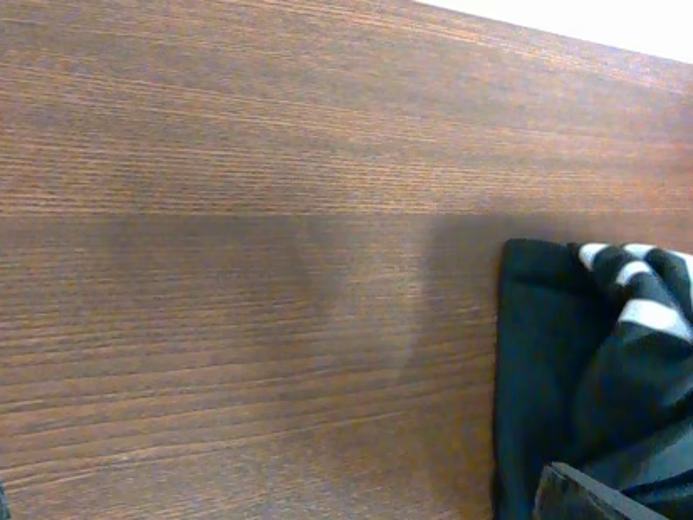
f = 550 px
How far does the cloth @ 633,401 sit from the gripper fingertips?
~23.4 cm

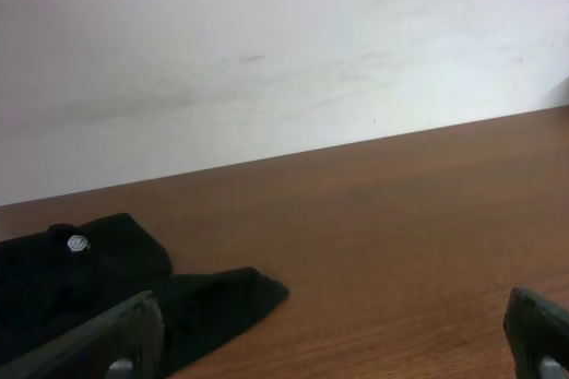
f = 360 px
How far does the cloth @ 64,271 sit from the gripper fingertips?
~34.2 cm

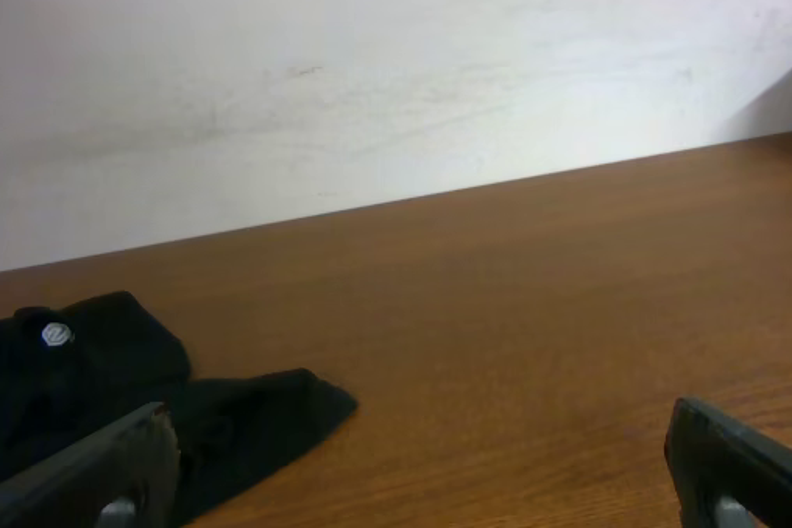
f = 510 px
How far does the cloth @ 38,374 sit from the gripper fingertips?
~34.3 cm

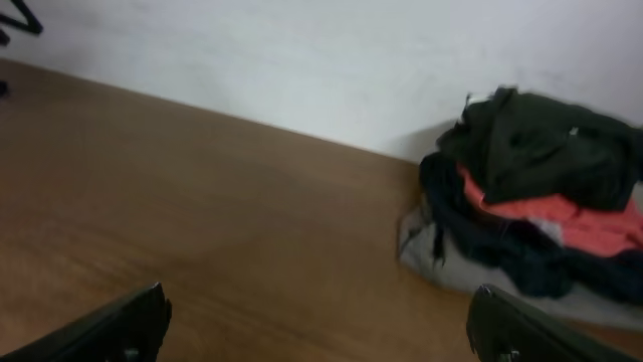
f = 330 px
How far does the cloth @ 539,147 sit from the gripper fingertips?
~34.3 cm

